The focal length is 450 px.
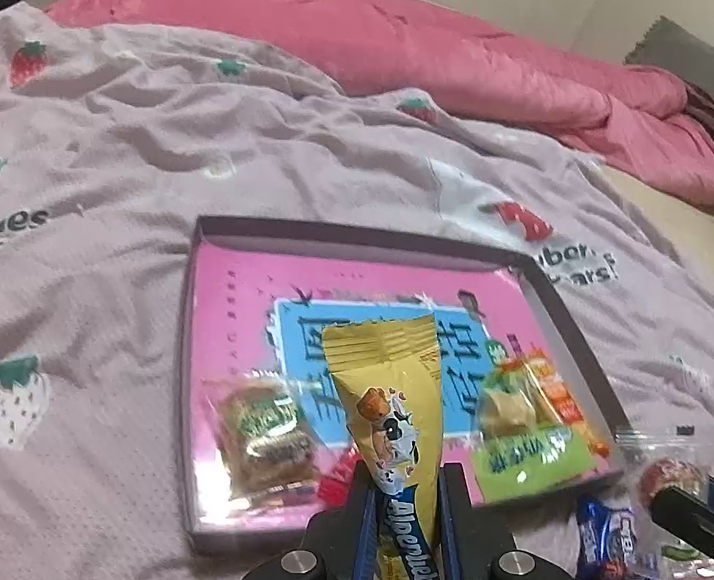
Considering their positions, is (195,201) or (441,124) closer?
(195,201)

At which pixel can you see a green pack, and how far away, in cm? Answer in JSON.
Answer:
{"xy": [525, 457], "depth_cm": 24.7}

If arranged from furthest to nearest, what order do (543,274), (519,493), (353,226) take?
(543,274) → (353,226) → (519,493)

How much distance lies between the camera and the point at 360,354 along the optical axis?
4.17 inches

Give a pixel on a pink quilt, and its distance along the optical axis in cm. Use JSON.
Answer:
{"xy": [422, 53], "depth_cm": 70.5}

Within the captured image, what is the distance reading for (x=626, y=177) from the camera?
909 mm

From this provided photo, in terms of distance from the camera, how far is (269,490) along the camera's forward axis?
0.664 feet

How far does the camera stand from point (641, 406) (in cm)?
34.0

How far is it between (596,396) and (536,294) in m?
0.115

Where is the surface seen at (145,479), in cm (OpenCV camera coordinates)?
(-11.2, 9.2, 20.1)

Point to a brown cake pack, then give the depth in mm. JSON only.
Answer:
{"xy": [265, 435], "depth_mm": 209}

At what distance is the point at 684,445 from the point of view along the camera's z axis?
0.545 ft

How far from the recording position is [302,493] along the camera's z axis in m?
0.205

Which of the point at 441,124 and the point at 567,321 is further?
the point at 441,124

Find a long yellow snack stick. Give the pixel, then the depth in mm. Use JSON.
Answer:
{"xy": [396, 435], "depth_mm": 99}

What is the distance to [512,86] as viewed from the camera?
2.562ft

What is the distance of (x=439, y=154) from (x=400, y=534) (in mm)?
488

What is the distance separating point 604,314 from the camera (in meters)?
0.415

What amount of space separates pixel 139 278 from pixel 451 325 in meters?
0.234

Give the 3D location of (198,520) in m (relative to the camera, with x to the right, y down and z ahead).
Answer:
(-0.080, 0.107, 0.188)

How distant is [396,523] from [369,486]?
0.011 metres
